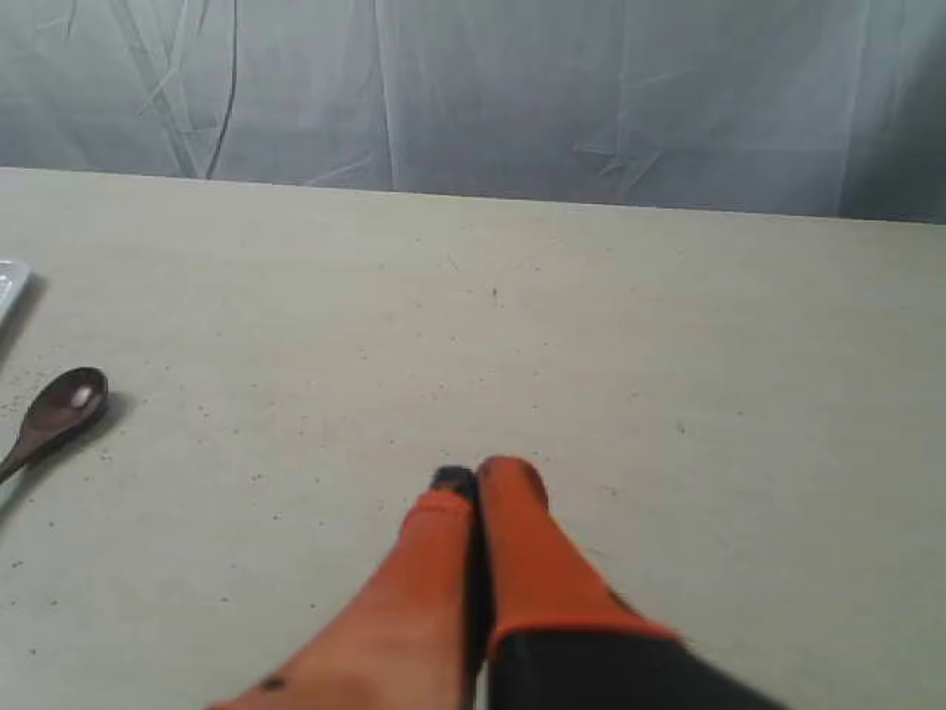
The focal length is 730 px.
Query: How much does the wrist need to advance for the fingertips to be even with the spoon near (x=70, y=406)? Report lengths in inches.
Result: Approx. 10.8 in.
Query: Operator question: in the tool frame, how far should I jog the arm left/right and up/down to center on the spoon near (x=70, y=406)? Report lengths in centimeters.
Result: Left by 22.4 cm, then down by 11.4 cm.
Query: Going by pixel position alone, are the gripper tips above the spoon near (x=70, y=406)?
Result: No.
